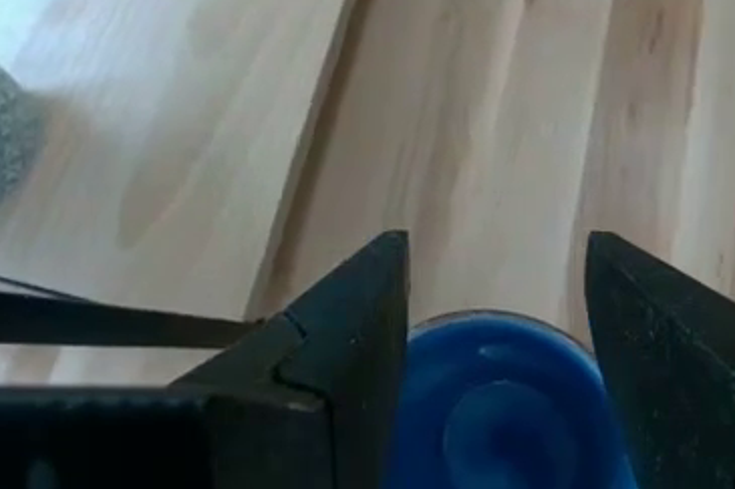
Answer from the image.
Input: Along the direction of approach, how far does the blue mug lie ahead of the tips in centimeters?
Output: 10.3 cm
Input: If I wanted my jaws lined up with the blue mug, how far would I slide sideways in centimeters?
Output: right by 1.3 cm
